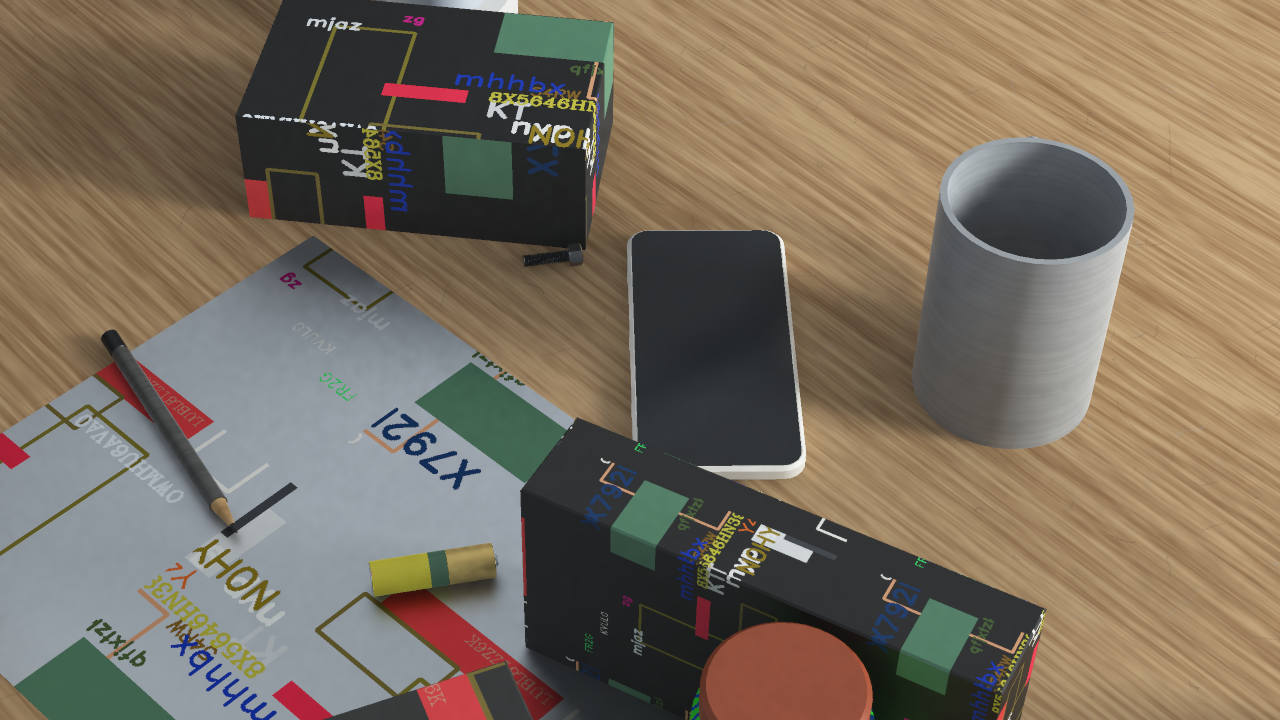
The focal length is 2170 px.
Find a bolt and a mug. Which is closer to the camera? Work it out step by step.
Bolt: at (558, 256), depth ≈ 100.9 cm
Mug: at (1014, 311), depth ≈ 88.0 cm
Comparison: 88.0 < 100.9
Closer: mug
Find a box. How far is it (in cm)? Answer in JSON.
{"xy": [737, 562], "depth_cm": 76.7}
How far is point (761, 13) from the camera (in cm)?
115.5
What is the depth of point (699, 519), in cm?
78.1
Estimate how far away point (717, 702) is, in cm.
72.4
